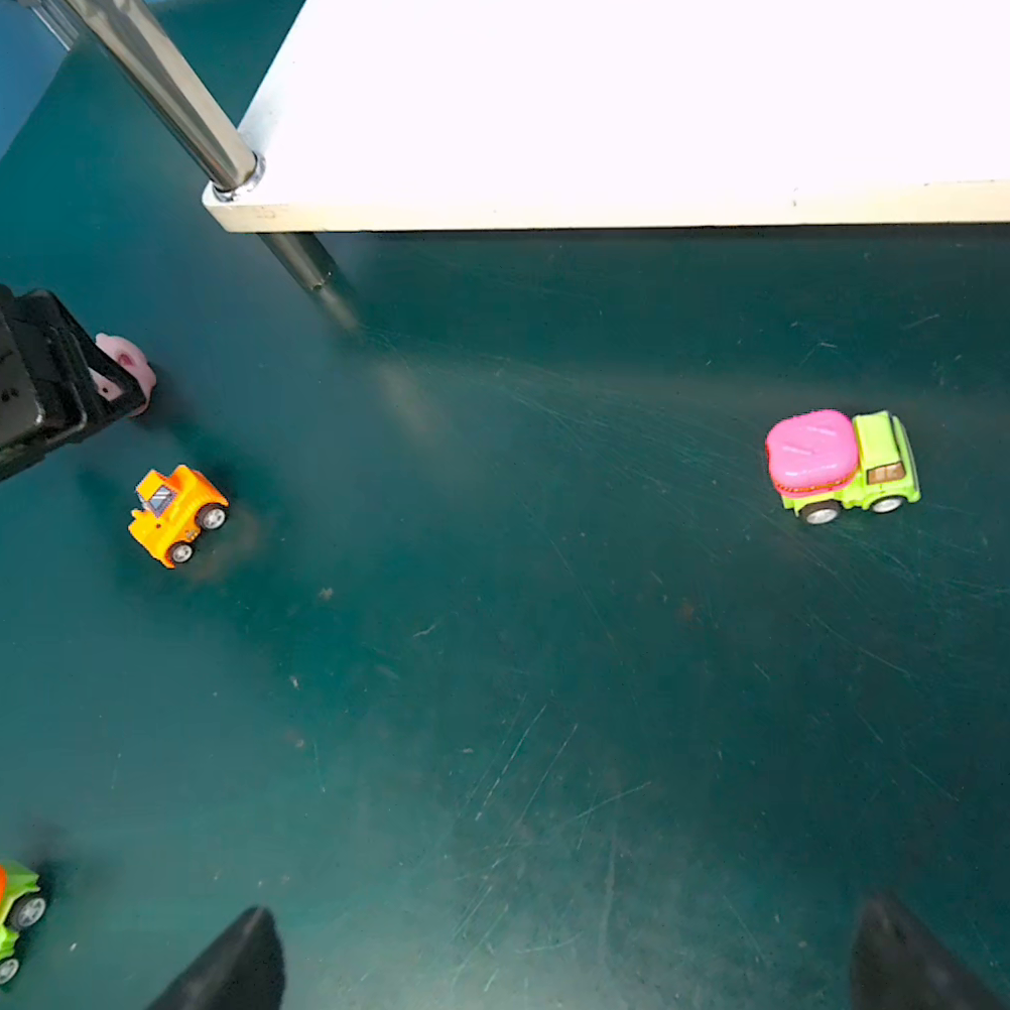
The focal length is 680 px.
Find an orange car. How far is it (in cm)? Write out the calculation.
Pixel: (183, 506)
Edge pixels: (142, 544), (205, 478)
Size in the image = sqrt((205 - 142)^2 + (544 - 478)^2) = 91 px
Actual size: about 4.4 cm
Distance from the camera = focal length * actual size / size in the image = 680 * 4.4 / 91 = 32.9 cm
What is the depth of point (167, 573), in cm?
35.5
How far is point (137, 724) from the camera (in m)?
0.33
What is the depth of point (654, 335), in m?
0.32
